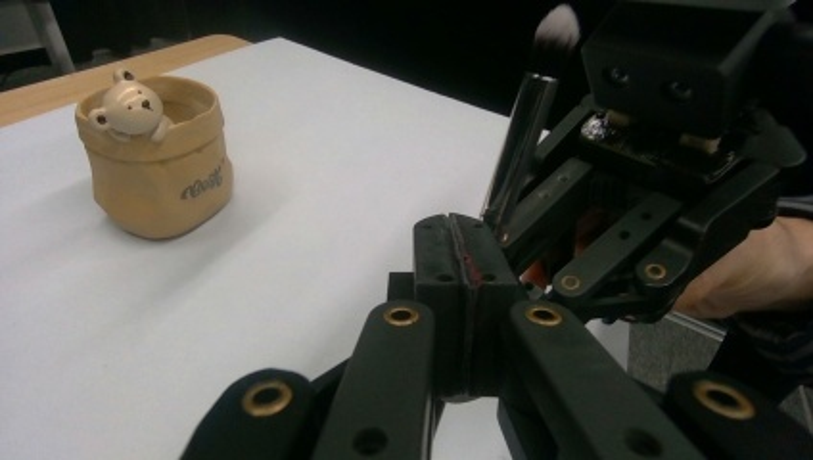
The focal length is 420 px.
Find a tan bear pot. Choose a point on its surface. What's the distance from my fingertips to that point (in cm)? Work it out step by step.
Where the fingertips would meet: pixel (442, 258), depth ≈ 11.4 cm
Tan bear pot: pixel (158, 158), depth ≈ 23.7 cm
Forward = object depth − fingertip depth = 23.7 − 11.4 = 12.3 cm
Right of the fingertips ≈ -15.2 cm
Down from the fingertips ≈ -4.9 cm
Distance = √(forward² + right² + down²) = √(12.3² + (-15.2)² + (-4.9)²) = 20.2 cm
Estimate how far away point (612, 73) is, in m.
0.14
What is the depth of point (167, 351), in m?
0.22
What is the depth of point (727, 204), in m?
0.12
